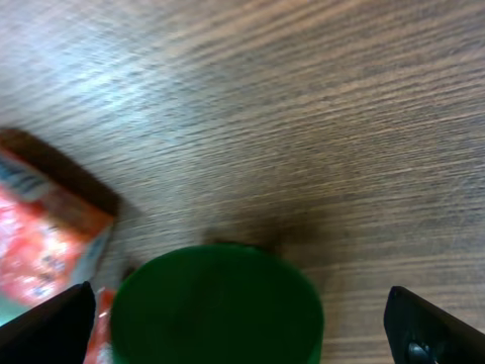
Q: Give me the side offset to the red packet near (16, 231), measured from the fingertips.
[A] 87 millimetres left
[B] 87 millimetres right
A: A
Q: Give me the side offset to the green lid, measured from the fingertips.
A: 7 millimetres left
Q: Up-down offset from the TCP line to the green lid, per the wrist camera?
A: 3 millimetres down
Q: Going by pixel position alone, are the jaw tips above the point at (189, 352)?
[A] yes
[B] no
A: A
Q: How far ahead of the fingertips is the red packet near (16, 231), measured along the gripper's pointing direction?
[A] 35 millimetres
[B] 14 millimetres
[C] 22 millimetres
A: A
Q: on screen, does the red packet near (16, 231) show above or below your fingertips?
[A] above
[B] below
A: A
